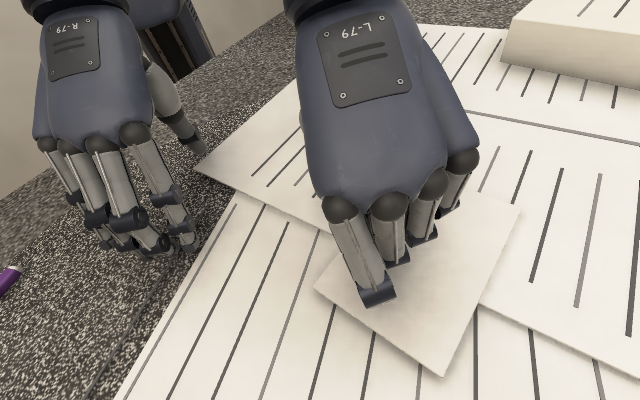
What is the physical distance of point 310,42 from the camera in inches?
5.37

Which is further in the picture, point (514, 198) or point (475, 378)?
point (514, 198)

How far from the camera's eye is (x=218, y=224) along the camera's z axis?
259 millimetres

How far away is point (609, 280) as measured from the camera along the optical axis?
174mm

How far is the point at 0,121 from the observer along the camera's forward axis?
146.2cm

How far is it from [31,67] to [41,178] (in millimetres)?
1690

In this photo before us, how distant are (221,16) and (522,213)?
8.228 feet

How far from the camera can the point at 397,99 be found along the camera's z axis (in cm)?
12.3

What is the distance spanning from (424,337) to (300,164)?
17.7cm

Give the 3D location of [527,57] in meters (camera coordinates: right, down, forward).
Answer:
(0.216, -0.149, 0.311)

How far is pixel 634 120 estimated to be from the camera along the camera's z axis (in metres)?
0.246

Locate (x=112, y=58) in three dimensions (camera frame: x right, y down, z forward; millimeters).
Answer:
(-128, -87, 184)

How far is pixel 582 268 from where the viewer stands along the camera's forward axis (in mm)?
180

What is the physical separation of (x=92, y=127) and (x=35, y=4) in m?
0.085

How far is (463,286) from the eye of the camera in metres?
0.183

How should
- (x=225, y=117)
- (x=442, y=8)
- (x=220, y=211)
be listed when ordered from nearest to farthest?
(x=220, y=211)
(x=225, y=117)
(x=442, y=8)

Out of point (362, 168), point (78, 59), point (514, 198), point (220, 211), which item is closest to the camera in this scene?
point (362, 168)

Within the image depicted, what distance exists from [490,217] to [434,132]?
0.119m

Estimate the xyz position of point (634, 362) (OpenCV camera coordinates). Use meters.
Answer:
(0.157, 0.081, 0.149)

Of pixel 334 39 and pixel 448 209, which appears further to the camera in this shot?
pixel 448 209

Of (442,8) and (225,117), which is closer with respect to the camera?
(225,117)

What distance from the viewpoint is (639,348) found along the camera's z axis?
0.498 ft

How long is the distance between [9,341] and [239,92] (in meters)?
0.333
